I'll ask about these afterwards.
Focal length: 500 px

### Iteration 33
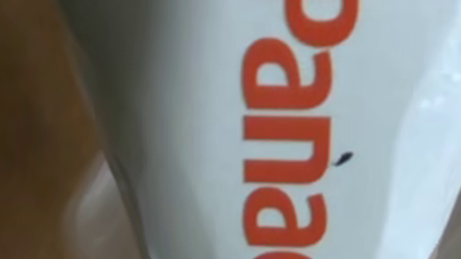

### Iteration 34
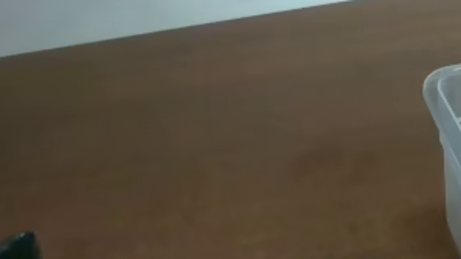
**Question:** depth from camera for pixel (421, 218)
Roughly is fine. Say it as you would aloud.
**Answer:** Three hundred eleven millimetres.

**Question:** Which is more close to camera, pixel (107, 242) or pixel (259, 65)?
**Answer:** Pixel (107, 242).

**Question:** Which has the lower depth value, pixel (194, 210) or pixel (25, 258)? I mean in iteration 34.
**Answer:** Pixel (25, 258).

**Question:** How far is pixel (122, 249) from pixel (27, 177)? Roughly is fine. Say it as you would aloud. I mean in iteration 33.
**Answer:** Sixty-eight millimetres.

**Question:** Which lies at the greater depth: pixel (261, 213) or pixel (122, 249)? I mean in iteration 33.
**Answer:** Pixel (122, 249).

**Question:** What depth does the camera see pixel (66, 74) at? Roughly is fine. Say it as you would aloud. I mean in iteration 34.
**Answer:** Six hundred one millimetres.

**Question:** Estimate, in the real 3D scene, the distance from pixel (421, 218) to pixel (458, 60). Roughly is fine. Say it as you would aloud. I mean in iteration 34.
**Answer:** Two hundred five millimetres.

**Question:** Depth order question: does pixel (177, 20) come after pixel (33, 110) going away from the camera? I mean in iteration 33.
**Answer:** No.

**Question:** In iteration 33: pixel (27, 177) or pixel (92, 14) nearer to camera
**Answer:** Pixel (92, 14).

